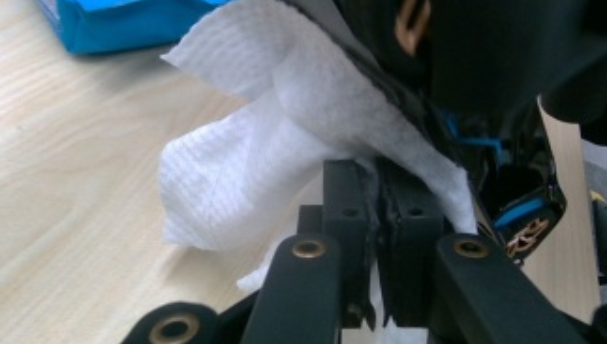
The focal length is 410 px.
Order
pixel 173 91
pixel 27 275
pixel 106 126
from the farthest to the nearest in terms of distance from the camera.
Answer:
pixel 173 91 > pixel 106 126 > pixel 27 275

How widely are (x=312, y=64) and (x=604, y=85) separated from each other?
115 mm

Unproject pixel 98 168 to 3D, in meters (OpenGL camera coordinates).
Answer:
(-0.090, 0.002, -0.184)

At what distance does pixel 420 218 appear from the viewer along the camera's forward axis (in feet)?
0.241

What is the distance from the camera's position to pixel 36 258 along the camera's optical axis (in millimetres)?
153

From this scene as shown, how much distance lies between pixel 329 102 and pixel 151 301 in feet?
0.343

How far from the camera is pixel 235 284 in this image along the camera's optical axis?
0.162 meters

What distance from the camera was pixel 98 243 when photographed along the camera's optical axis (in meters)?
0.162

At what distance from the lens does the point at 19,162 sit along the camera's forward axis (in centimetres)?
17.7

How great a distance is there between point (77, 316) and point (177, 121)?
0.336ft

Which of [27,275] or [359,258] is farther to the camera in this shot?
[27,275]

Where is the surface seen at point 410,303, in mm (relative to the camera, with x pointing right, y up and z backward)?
(21, -25, -78)

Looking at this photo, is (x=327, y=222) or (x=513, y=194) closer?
(x=327, y=222)

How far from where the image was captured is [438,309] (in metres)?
0.072

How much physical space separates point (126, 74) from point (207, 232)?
0.438 feet

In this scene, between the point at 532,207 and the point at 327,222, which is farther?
the point at 532,207

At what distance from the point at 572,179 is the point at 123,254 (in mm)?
263

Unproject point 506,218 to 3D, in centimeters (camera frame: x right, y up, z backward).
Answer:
(5.1, -1.2, -10.0)

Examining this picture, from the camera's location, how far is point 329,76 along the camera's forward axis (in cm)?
9.5

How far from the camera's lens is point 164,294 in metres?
0.154

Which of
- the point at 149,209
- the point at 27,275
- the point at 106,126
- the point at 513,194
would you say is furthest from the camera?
the point at 106,126

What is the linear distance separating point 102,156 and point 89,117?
0.027m

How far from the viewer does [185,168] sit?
5.14 inches
